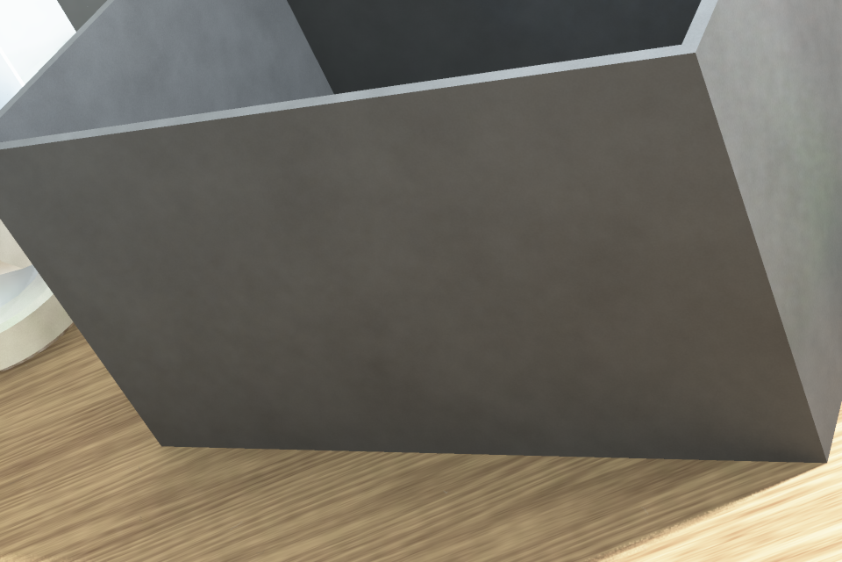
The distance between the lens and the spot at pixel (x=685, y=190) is 53.9 centimetres.
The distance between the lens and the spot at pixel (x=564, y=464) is 67.9 centimetres.
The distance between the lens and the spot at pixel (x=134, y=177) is 66.3 centimetres.
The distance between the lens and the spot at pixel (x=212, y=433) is 79.4 centimetres.
